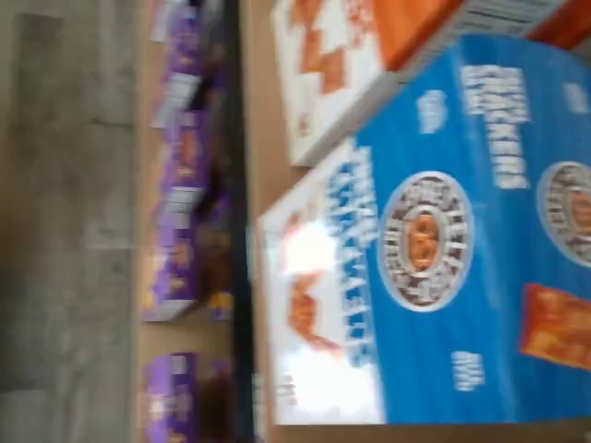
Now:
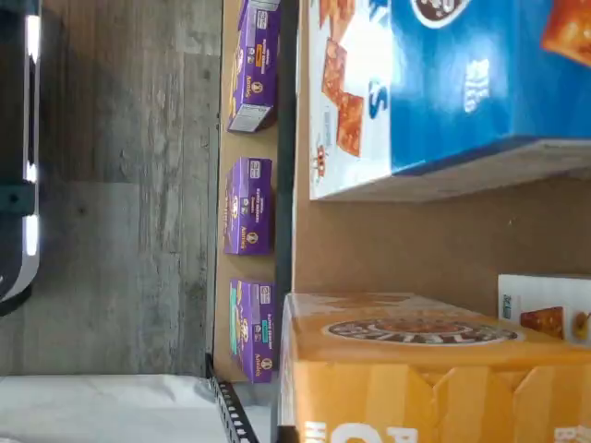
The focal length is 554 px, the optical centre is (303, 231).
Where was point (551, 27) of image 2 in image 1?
[523, 336]
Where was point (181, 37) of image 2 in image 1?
[90, 235]
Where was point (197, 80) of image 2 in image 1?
[107, 274]
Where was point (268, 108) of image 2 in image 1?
[188, 302]
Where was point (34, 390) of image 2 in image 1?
out of view
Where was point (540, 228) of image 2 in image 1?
hidden
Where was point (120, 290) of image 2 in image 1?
out of view
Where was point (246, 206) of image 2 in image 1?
[170, 406]
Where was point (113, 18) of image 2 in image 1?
[18, 222]
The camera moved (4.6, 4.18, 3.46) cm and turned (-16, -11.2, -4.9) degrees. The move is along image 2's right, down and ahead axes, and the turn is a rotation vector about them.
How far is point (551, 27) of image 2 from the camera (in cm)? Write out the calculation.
Match in image 1: (523, 336)
Lens distortion: small
With the camera's turn undone = (523, 336) rotated by (16, 11.2, 4.9) degrees = (651, 207)
Parallax in y = 207 - 27 = 180 px
Pixels from centre = 207 - 231 = -24 px
Depth = (focal length * move down - pixels from centre * move ahead) / parallax = (554 * 4.18 - (-24) * 3.46) / 180 = (2315.72 - (-83.04)) / 180 = 2398.76 / 180 = 13.3 cm
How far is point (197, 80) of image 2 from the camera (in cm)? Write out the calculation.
Match in image 1: (107, 274)
Lens distortion: small
With the camera's turn undone = (107, 274) rotated by (16, 11.2, 4.9) degrees = (224, 107)
Parallax in x = 224 - 197 = 27 px
Pixels from centre = 224 - 303 = -79 px
Depth = (focal length * move right - pixels from centre * move ahead) / parallax = (554 * 4.6 - (-79) * 3.46) / 27 = (2548.4 - (-273.34)) / 27 = 2821.74 / 27 = 104.5 cm
